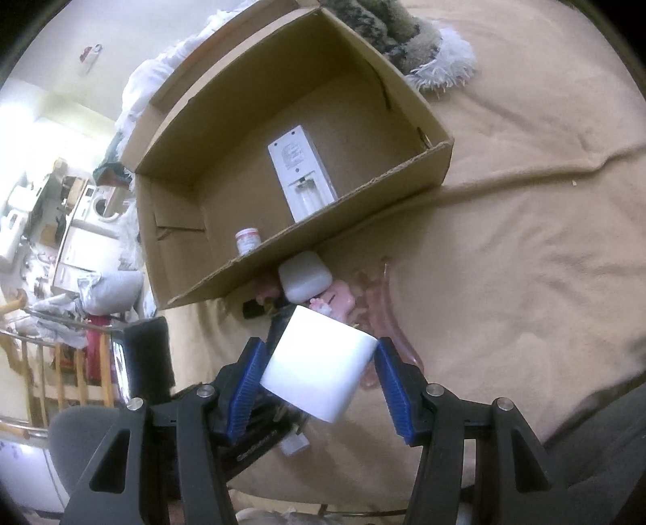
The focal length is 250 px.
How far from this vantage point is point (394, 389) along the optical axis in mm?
82

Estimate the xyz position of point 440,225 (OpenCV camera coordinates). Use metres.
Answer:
(0.096, -0.044, 0.180)

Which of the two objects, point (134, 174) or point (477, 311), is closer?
point (477, 311)

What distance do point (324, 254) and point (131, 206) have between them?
444 mm

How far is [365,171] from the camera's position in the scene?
0.701 ft

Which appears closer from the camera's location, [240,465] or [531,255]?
[240,465]

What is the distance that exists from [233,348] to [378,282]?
17.7 cm

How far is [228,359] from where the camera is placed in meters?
0.26

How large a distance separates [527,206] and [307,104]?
0.818 ft

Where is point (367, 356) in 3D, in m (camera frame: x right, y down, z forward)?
(0.020, 0.033, 0.102)

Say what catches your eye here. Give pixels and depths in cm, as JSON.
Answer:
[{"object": "cardboard box", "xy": [428, 162], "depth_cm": 13.0}]

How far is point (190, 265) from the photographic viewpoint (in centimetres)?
26.7

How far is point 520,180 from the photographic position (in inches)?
5.67

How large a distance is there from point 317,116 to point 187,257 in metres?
0.22

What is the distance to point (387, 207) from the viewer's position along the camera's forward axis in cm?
20.0

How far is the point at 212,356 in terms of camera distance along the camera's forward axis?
279mm

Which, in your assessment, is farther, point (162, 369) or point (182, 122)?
point (182, 122)

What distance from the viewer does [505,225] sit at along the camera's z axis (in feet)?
0.49
